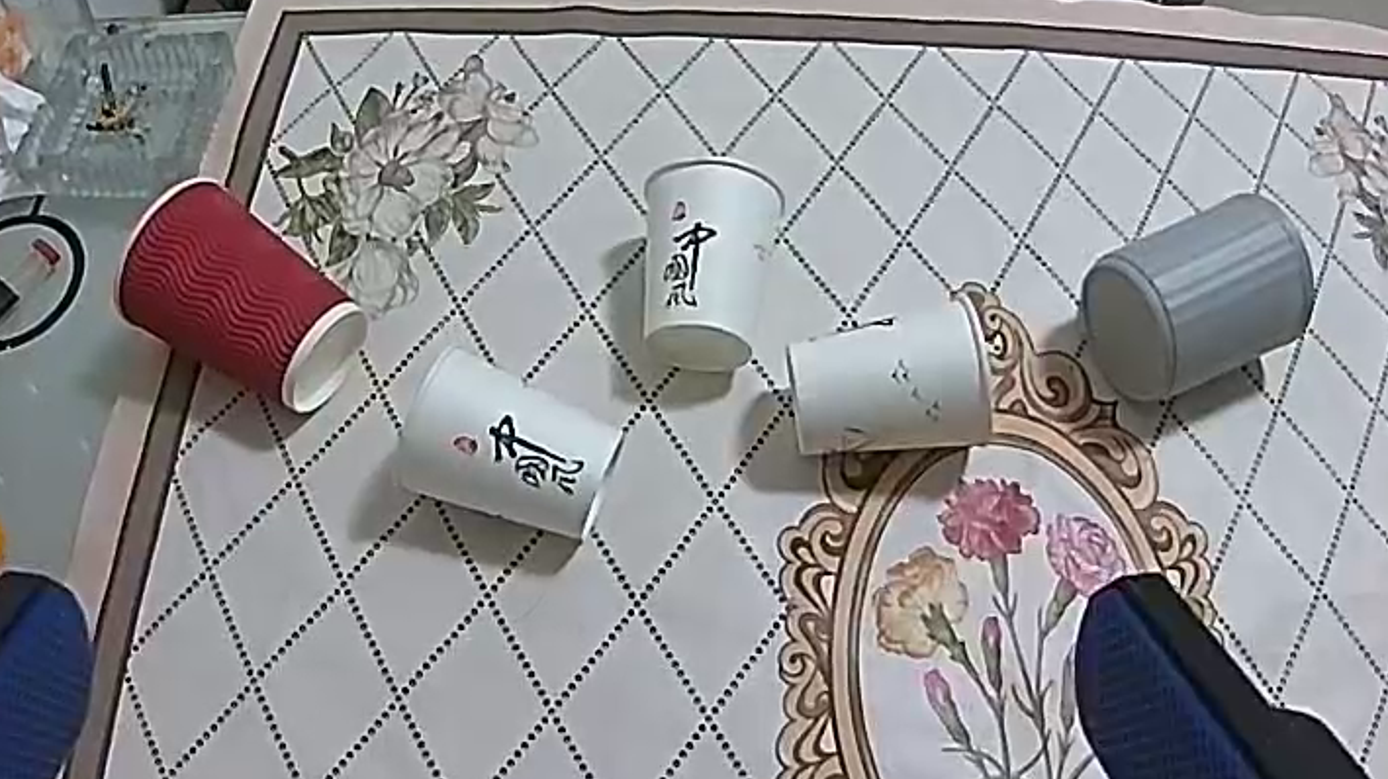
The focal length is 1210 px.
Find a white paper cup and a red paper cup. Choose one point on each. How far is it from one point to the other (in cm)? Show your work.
White paper cup: pixel (494, 443), depth: about 50.5 cm
Red paper cup: pixel (212, 284), depth: about 55.3 cm
Difference across the image: about 15.2 cm
Depth difference = 55.3 - 50.5 = 4.8 cm
Straight-line distance = sqrt(difference across the image^2 + depth difference^2) = sqrt(15.2^2 + 4.8^2) = 15.9 cm
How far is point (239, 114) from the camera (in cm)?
72.0
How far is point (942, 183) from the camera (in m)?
0.655
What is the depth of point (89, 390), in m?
0.605
